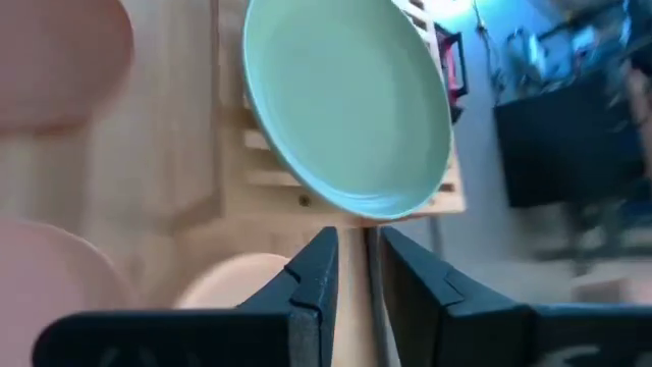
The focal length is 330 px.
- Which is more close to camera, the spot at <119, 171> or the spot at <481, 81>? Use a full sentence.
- For the spot at <119, 171> versus the spot at <481, 81>, closer to the camera is the spot at <119, 171>.
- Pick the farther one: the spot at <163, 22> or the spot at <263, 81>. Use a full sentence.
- When the spot at <163, 22> and the spot at <263, 81> are compared by camera distance, the farther is the spot at <163, 22>.
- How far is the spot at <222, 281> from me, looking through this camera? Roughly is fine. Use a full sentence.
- The distance between the lens and the spot at <222, 281> is 35 centimetres.
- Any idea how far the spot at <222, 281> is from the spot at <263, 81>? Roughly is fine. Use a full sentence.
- Measured in 3D, the distance from the spot at <222, 281> to the spot at <263, 81> is 23 centimetres.
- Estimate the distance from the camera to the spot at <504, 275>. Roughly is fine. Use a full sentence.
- Measured from the camera, the spot at <504, 275> is 235 centimetres away.
